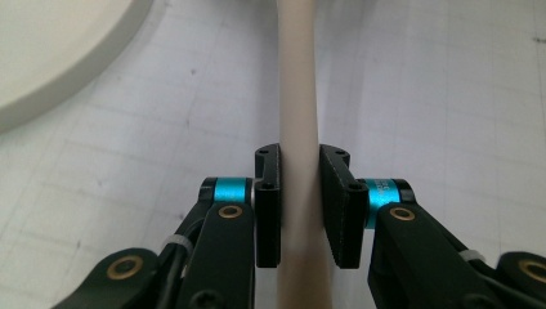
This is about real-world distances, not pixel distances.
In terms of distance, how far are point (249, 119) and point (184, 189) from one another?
43mm

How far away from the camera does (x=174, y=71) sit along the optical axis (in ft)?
0.451

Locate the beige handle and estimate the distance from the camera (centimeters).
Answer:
(296, 129), 9.2 centimeters

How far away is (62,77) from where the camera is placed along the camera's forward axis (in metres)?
0.123

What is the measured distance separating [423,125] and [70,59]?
16.6cm

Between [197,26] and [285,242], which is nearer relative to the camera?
[285,242]

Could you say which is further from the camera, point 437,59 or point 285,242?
point 437,59

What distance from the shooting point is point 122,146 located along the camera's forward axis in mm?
124

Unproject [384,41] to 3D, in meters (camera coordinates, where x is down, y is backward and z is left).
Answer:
(-0.060, -0.149, -0.059)

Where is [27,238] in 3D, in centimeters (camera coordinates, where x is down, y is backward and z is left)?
(3.4, -11.1, 9.8)

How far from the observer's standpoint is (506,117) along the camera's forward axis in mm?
138

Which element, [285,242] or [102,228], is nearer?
[285,242]

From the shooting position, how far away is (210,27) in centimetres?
14.6

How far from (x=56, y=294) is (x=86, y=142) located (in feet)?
0.202

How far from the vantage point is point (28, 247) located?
110mm

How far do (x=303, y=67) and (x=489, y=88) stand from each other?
110mm

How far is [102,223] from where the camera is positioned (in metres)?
0.114

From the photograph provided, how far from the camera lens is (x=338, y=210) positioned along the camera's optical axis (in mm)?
75
